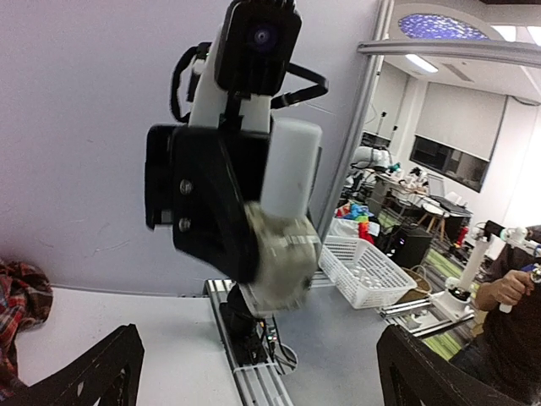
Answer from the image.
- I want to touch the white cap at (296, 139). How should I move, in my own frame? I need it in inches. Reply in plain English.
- Head 0.4 inches right, 2.6 inches up and 0.7 inches forward.
